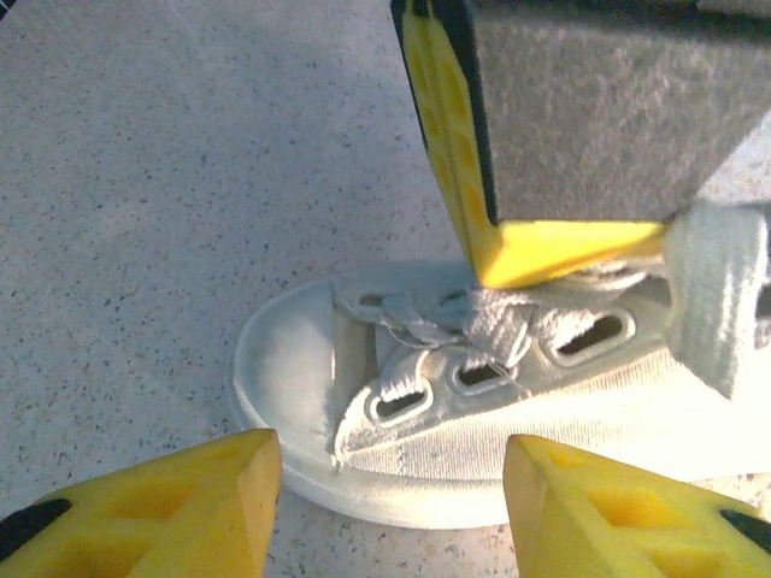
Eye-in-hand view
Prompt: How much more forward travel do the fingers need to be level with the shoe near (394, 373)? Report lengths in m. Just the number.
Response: 0.056

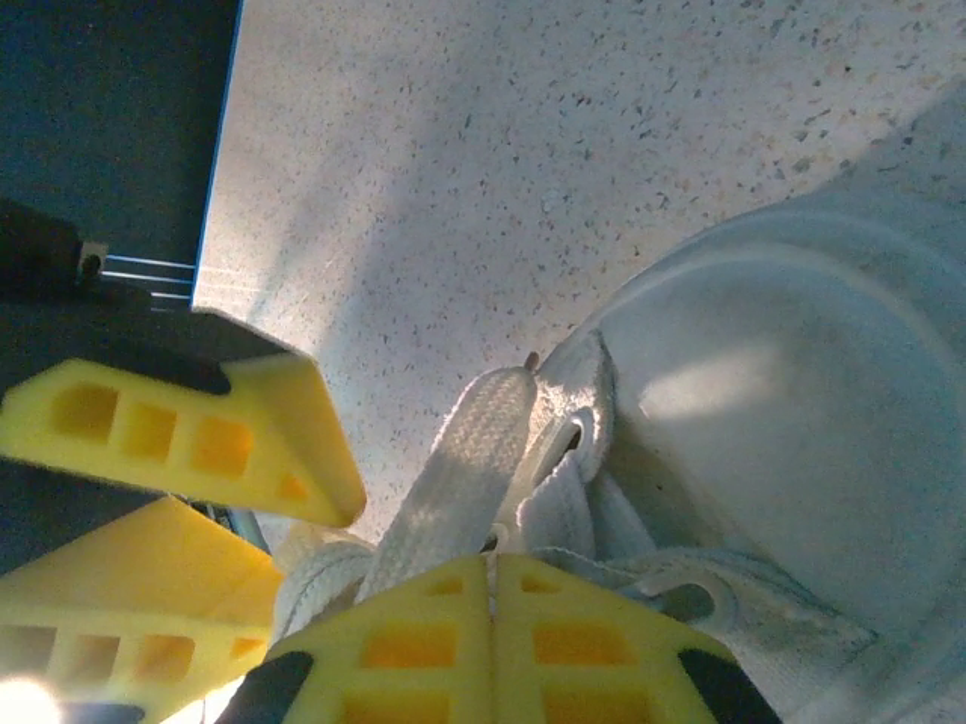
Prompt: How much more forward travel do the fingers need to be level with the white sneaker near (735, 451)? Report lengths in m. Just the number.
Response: 0.009

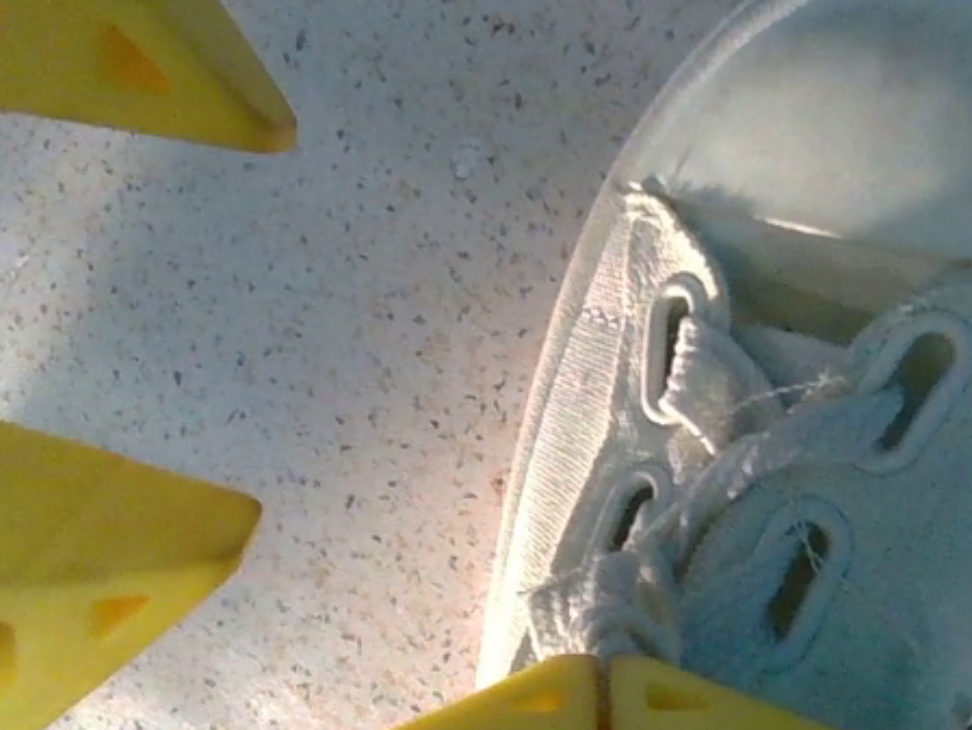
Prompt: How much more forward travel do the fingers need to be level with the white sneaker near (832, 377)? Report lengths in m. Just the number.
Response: 0.036

